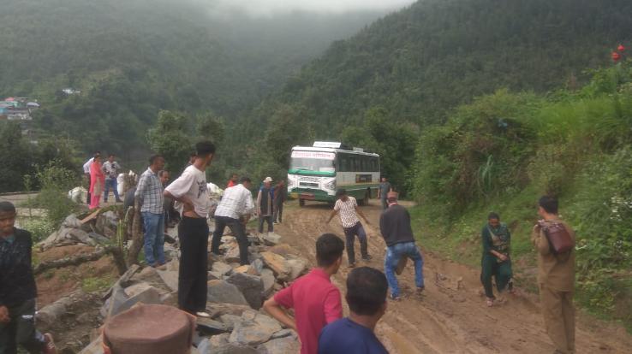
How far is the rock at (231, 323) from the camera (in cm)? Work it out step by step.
Opposite edges: (219, 318), (241, 318)
Actual size ≈ 23.3 cm
Size in the image = 241 - 219 = 22 px
Focal length ≈ 500 px
Depth = focal length × actual size / size in the image = 500 × 23.3 / 22 = 529.5 cm
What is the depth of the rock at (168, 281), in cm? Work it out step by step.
Opposite edges: (156, 271), (177, 271)
Actual size ≈ 25.9 cm
Size in the image = 177 - 156 = 21 px
Depth = focal length × actual size / size in the image = 500 × 25.9 / 21 = 616.7 cm
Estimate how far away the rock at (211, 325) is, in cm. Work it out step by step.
Opposite edges: (196, 325), (229, 328)
Actual size ≈ 32.9 cm
Size in the image = √((229 - 196)² + (328 - 325)²) = 33 px
Depth = focal length × actual size / size in the image = 500 × 32.9 / 33 = 498.5 cm
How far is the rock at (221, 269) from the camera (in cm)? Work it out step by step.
Opposite edges: (211, 265), (230, 271)
Actual size ≈ 28.1 cm
Size in the image = √((230 - 211)² + (271 - 265)²) = 20 px
Depth = focal length × actual size / size in the image = 500 × 28.1 / 20 = 702.5 cm
